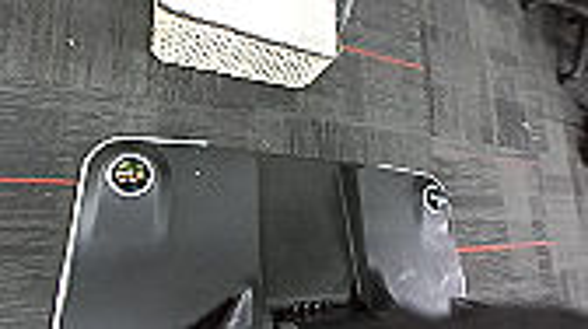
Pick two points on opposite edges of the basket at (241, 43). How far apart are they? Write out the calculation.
Actual span ≈ 40.2 cm
Endpoints: (152, 43), (337, 43)
Span in the image = 337 − 152 = 185 px
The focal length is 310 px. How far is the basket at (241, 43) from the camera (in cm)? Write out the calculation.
Depth = focal length × actual span ÷ span in the image = 310 × 40.2 ÷ 185 = 67.4 cm
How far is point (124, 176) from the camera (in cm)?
38.8
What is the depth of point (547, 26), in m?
1.566
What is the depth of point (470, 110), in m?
1.185
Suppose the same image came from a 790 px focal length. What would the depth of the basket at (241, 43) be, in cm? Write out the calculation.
Depth = focal length × actual span ÷ span in the image = 790 × 40.2 ÷ 185 = 171.7 cm
